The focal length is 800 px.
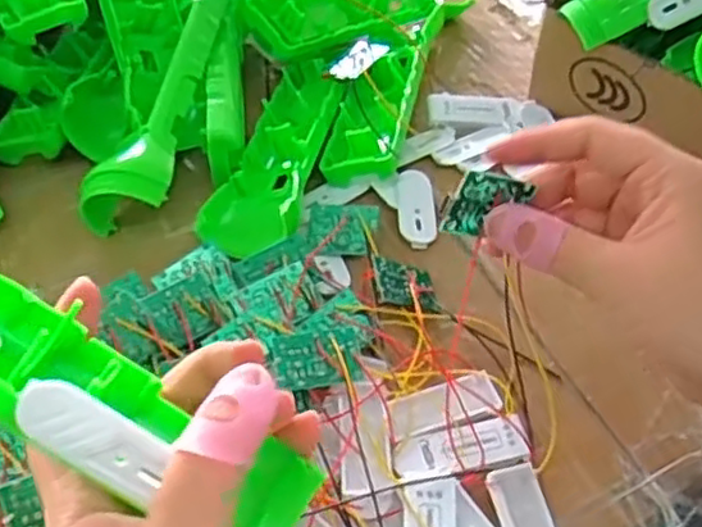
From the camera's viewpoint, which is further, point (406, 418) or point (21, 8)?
point (21, 8)

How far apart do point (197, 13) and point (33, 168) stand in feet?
0.40

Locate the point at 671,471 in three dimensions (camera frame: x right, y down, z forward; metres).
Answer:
(0.132, 0.086, 0.317)

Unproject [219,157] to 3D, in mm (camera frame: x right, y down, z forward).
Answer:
(-66, -54, 419)

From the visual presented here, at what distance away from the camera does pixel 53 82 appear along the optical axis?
46.7 cm

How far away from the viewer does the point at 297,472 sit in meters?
0.26

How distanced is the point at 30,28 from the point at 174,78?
0.08 m

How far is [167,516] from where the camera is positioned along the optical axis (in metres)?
0.20

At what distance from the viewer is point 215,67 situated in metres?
0.45

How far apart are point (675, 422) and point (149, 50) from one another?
13.19 inches

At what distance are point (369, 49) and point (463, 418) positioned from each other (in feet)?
0.79

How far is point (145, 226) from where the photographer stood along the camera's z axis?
0.42m

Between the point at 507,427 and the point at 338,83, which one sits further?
the point at 338,83

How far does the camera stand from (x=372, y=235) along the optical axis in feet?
1.31

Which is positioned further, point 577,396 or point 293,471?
point 577,396

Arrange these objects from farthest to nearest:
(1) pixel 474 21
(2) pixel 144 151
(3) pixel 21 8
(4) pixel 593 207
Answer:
1. (1) pixel 474 21
2. (3) pixel 21 8
3. (2) pixel 144 151
4. (4) pixel 593 207

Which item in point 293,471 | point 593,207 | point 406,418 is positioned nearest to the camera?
point 293,471

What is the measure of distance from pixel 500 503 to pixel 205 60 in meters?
0.28

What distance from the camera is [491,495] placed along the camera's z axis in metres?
0.30

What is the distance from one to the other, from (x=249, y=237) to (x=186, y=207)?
0.150 ft

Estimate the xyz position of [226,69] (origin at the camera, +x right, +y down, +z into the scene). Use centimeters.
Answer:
(-6.8, -10.6, 45.3)

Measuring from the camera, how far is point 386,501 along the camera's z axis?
30.7cm

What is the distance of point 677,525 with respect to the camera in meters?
0.31
